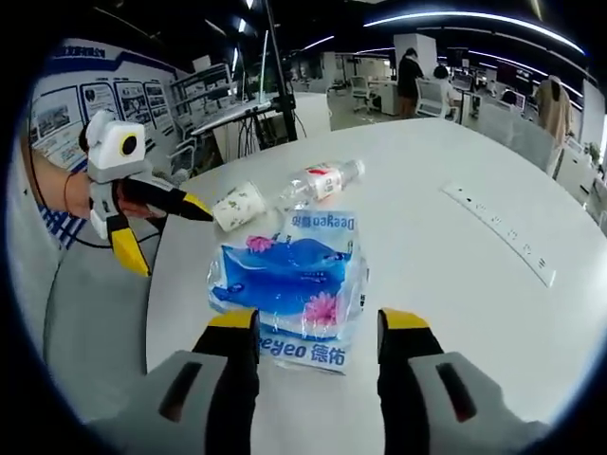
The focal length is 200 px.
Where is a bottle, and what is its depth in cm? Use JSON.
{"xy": [321, 180], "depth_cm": 32.2}
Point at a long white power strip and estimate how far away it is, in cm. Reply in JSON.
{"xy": [469, 201], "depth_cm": 29.8}
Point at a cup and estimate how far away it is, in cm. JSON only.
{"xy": [243, 203], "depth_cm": 30.1}
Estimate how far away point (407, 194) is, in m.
0.336
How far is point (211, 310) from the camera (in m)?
0.215
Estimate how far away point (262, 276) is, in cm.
18.2
